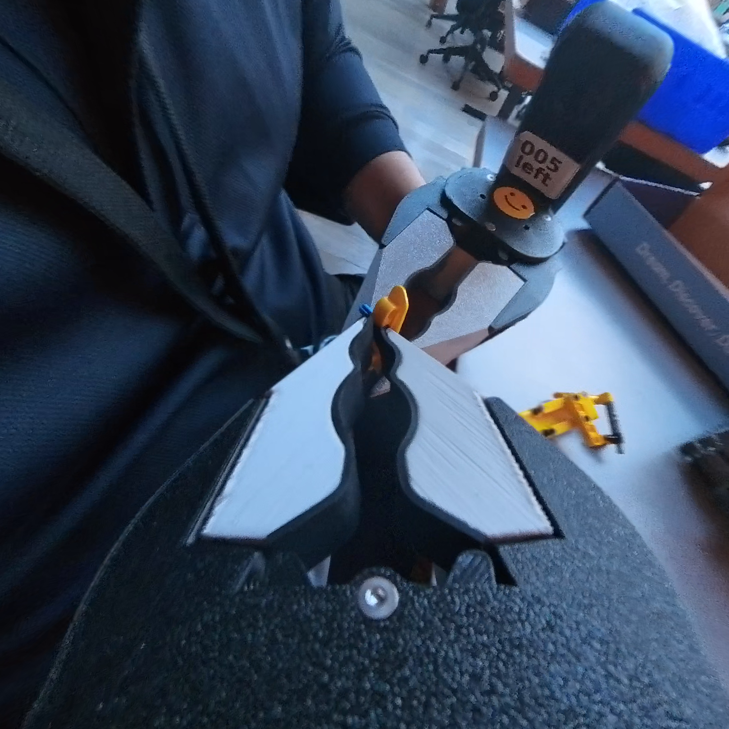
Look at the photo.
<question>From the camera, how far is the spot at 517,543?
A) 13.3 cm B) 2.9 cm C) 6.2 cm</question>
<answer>C</answer>
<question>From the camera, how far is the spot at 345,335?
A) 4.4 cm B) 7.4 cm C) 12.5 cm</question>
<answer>C</answer>
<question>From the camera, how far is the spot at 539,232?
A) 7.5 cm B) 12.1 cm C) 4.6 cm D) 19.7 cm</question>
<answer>D</answer>
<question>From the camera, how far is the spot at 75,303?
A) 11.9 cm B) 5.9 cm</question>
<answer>A</answer>
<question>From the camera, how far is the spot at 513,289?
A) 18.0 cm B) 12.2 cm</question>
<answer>A</answer>
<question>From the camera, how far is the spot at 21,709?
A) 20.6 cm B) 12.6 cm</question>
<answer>B</answer>
